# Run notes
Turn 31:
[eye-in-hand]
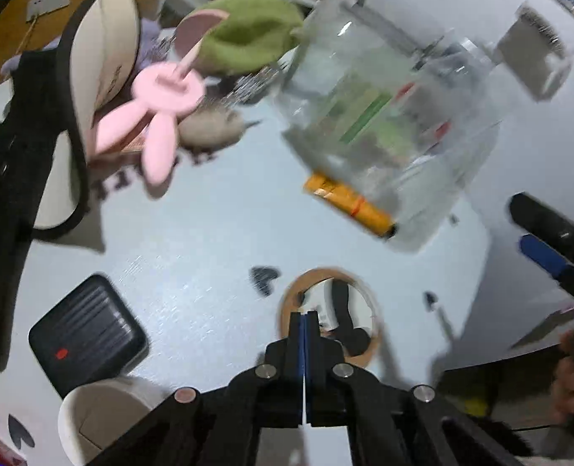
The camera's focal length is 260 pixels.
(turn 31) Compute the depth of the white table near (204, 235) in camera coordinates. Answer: About 7.6 inches.
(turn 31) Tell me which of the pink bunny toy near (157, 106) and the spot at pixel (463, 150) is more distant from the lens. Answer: I think the spot at pixel (463, 150).
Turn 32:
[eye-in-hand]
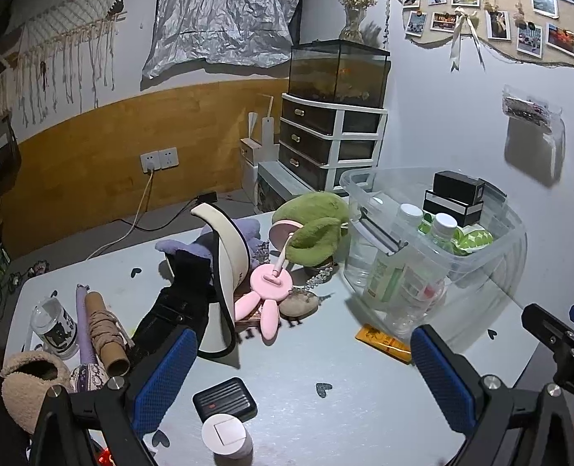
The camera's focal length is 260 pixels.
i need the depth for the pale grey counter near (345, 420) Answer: Maybe 10.8 inches.
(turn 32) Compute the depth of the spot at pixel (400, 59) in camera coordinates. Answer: Roughly 23.3 inches from the viewpoint.
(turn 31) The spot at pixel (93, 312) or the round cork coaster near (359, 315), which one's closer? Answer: The nearer one is the spot at pixel (93, 312).
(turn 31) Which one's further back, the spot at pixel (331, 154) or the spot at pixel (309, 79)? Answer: My answer is the spot at pixel (331, 154).
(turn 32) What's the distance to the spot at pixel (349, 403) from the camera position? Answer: I'd say 11.6 inches.
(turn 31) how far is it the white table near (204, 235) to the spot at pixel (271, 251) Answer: About 2.2 inches.
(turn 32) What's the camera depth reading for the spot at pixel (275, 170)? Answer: 36.8 inches, roughly.
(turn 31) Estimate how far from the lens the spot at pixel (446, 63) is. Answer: 5.6 inches.
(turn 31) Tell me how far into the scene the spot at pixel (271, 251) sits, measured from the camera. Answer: Somewhere near 8.4 inches.
